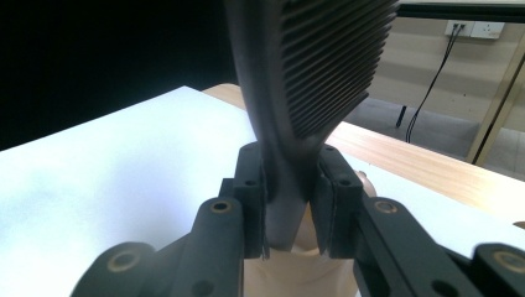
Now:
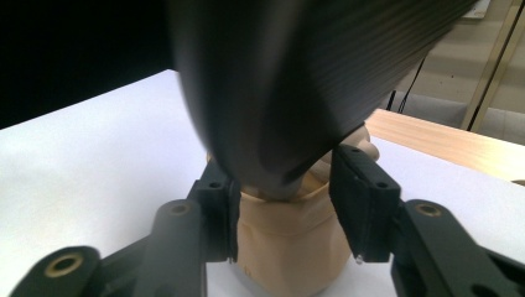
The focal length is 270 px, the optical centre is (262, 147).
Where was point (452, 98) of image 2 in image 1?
[464, 116]
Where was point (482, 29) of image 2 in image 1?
[496, 49]
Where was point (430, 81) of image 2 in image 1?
[441, 98]
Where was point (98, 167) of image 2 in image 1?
[119, 187]
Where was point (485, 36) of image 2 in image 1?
[500, 56]
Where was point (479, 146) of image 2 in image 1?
[484, 182]
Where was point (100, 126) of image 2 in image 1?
[120, 144]
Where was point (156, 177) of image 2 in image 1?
[173, 201]
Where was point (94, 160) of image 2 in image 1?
[115, 179]
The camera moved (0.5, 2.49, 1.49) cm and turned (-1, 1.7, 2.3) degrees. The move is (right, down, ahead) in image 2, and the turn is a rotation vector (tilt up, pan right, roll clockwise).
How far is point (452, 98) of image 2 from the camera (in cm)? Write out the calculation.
Match in image 1: (464, 116)
Lens distortion: small
Without the rotation = (464, 116) rotated by (1, -1.7, -2.3) degrees = (451, 104)
Shift in y = 104 - 98 = 6 px, too small to triangulate
Depth by eye ≈ 118.6 cm
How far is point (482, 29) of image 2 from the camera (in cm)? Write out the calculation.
Match in image 1: (496, 49)
Lens distortion: small
Without the rotation = (496, 49) rotated by (1, -1.7, -2.3) degrees = (480, 37)
Shift in y = 37 - 29 = 8 px, too small to triangulate
Depth by eye ≈ 100.8 cm
